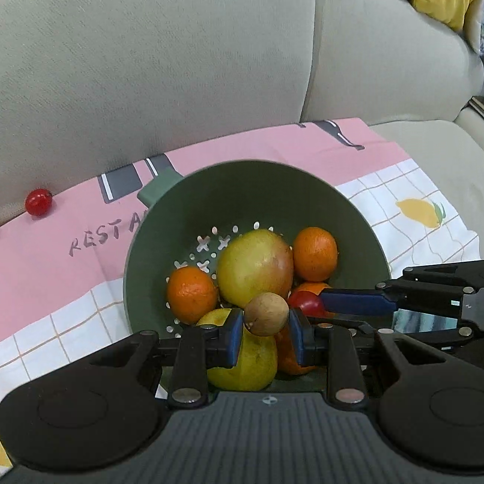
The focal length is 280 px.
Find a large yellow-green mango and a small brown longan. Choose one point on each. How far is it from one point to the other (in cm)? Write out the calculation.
Large yellow-green mango: pixel (254, 271), depth ≈ 20.0 cm
Small brown longan: pixel (266, 315), depth ≈ 13.7 cm
Offset in the image plane ≈ 1.9 cm
Depth offset = 20.0 - 13.7 = 6.3 cm
Straight-line distance = √(offset in the image plane² + depth offset²) = √(1.9² + 6.3²) = 6.6 cm
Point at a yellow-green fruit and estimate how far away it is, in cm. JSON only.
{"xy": [245, 365], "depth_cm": 14.9}
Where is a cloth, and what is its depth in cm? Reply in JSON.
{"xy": [44, 268], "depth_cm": 19.4}
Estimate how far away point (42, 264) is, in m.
0.20
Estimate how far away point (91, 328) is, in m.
0.18
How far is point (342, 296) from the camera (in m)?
0.18
